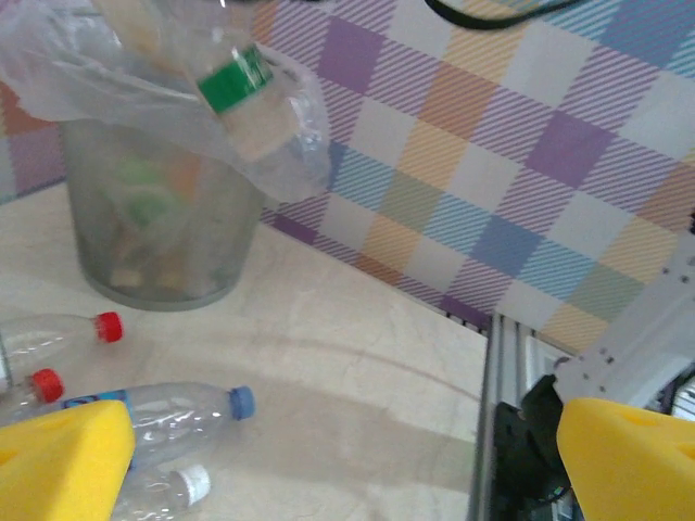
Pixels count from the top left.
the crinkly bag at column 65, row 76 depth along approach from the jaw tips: 11.7 inches.
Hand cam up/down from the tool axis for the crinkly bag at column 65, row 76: Up.
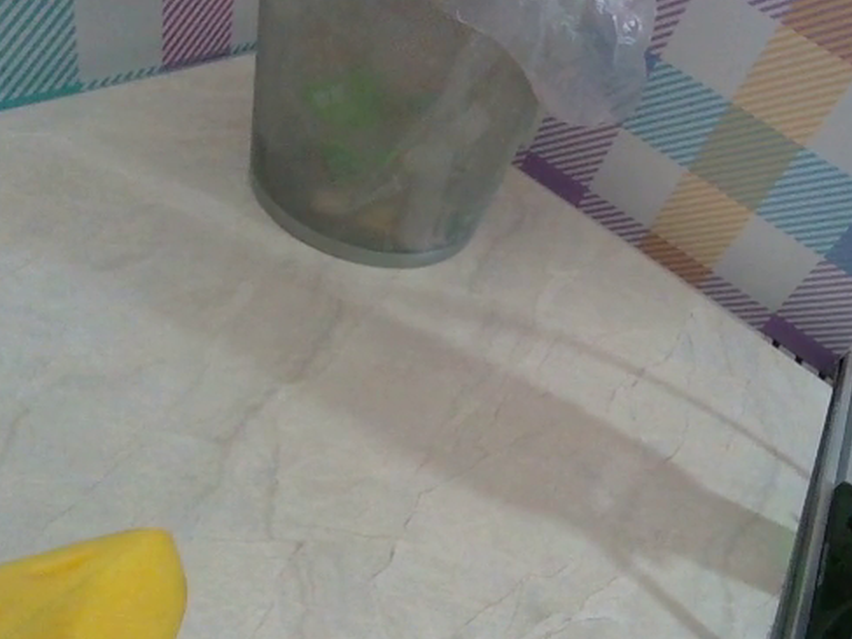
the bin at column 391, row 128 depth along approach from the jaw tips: 16.7 inches.
